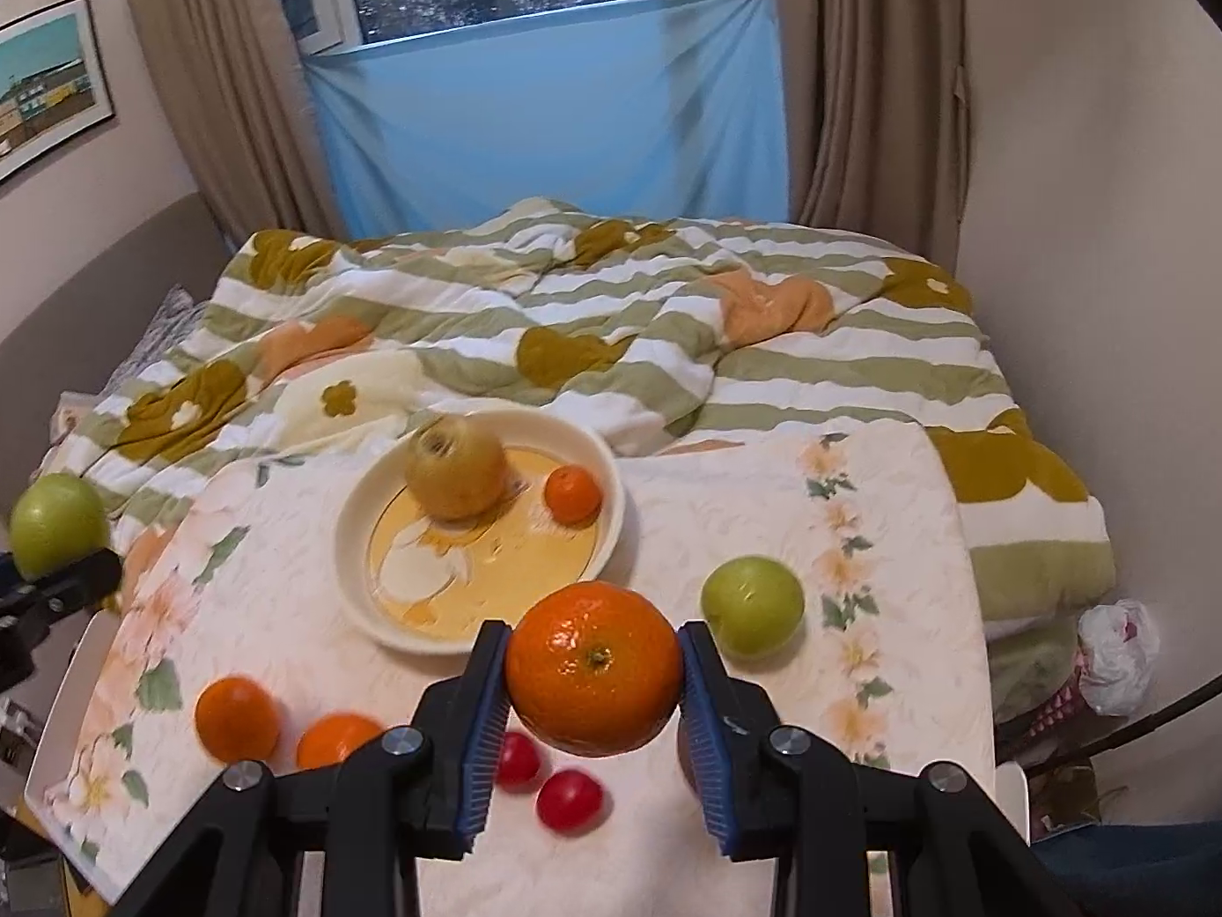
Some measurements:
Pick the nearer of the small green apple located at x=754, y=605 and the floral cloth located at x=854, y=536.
The small green apple.
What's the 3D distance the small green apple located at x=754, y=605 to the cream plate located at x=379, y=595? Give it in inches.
9.2in.
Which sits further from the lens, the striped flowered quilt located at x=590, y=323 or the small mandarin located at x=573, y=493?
The striped flowered quilt.
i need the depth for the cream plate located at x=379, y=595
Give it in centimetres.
33.6cm.
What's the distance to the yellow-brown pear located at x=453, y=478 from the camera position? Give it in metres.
0.335m.
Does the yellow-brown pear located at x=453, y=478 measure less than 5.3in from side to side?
Yes.
